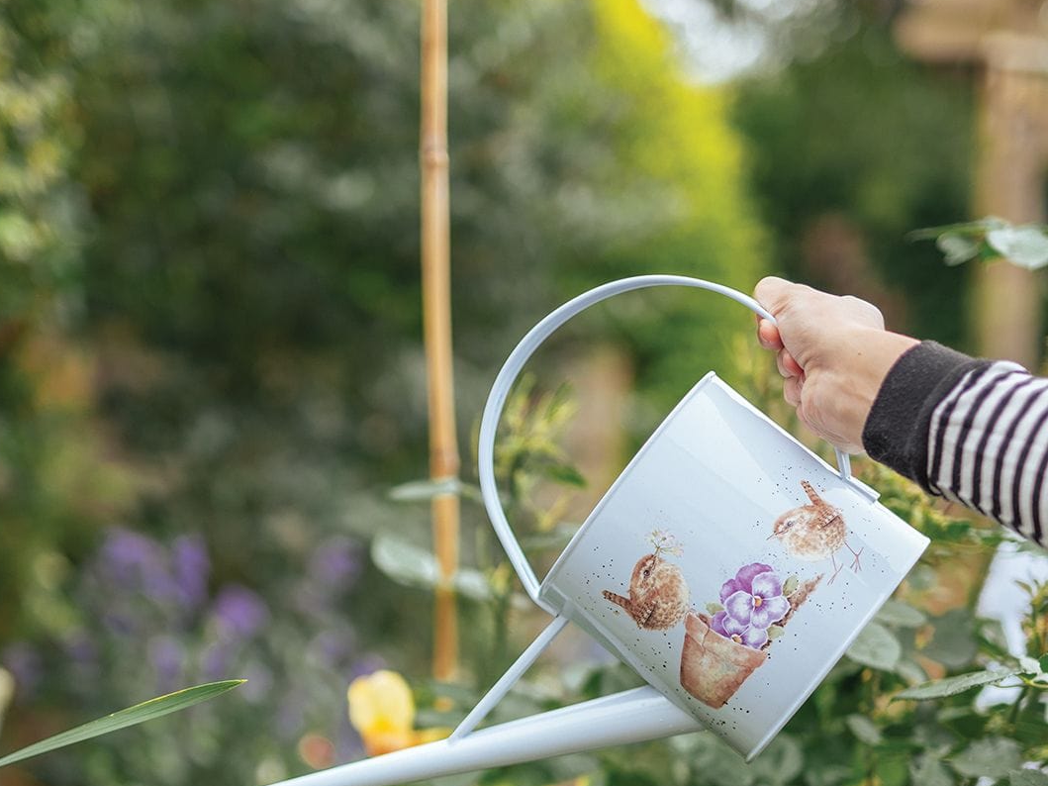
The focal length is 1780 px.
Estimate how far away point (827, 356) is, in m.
0.975
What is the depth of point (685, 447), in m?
0.992
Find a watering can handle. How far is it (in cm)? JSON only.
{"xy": [515, 370], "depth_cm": 103.7}
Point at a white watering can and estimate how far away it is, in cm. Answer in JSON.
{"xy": [676, 583], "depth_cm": 100.1}
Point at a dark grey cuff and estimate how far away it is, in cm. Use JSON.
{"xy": [912, 407], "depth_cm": 93.2}
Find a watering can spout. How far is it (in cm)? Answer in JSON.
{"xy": [494, 747], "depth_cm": 102.3}
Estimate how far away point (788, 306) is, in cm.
101.4
